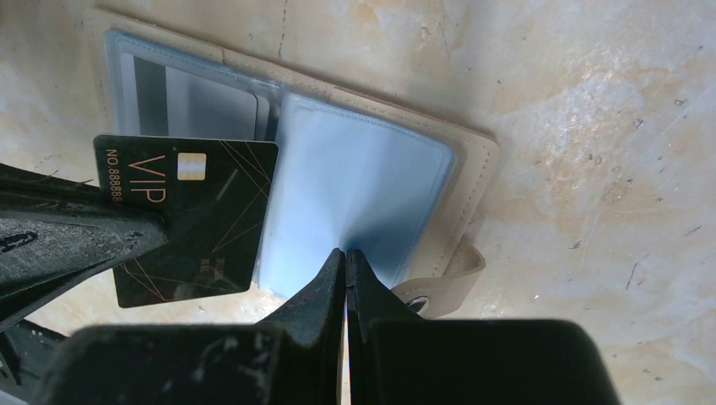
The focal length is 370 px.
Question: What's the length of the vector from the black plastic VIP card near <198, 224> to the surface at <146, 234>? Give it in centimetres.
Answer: 1.8 centimetres

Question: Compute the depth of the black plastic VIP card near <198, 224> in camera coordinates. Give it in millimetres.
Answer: 134 millimetres

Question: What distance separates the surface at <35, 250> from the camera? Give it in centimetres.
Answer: 10.8 centimetres

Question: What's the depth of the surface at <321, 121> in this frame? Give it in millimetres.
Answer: 125 millimetres

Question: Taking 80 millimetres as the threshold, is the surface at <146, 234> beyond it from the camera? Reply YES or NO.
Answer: YES

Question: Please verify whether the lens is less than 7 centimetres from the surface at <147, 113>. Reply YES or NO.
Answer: NO

